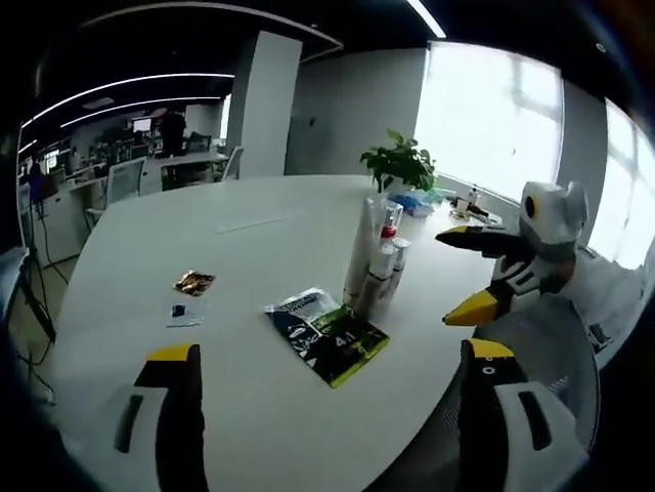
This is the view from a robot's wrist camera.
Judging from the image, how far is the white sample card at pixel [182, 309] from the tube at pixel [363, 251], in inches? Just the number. 11.6
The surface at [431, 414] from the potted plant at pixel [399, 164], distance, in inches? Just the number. 40.2
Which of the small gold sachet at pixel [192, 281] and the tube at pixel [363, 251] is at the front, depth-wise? tube
